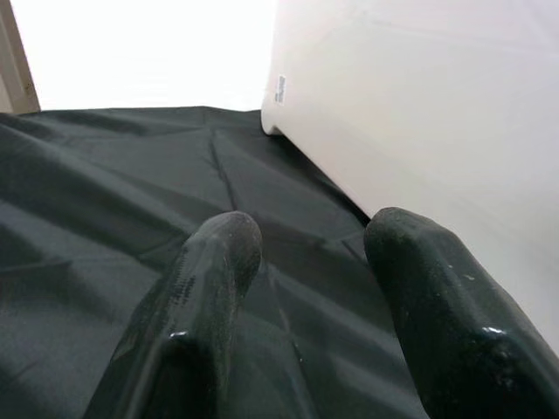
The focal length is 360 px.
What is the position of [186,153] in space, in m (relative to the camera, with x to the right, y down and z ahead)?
(-0.107, -0.060, 0.399)

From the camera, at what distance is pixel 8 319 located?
184mm

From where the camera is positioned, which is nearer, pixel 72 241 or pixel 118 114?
pixel 72 241

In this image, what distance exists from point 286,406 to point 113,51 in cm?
47.2

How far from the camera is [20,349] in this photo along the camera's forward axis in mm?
169

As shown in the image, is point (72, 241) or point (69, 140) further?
point (69, 140)

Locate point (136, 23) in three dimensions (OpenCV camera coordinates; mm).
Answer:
(-184, -233, 449)

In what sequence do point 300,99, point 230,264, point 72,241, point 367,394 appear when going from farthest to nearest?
1. point 300,99
2. point 72,241
3. point 367,394
4. point 230,264

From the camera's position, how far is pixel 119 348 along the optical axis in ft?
0.194

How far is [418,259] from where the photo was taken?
2.76 inches

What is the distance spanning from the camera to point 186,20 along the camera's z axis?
1.515 ft

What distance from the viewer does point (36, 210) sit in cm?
26.8

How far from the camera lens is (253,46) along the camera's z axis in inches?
19.57

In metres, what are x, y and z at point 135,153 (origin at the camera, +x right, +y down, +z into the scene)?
(-0.158, -0.058, 0.384)

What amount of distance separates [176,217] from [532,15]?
0.248 metres

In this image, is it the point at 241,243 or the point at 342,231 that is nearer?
the point at 241,243

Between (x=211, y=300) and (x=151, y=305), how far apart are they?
11 mm

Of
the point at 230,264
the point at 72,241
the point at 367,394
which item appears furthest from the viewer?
the point at 72,241

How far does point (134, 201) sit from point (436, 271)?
10.87 inches

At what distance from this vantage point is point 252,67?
0.511 meters

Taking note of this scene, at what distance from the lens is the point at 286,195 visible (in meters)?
0.339

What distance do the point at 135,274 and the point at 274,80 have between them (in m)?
0.323

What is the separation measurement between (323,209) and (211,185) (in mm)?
108
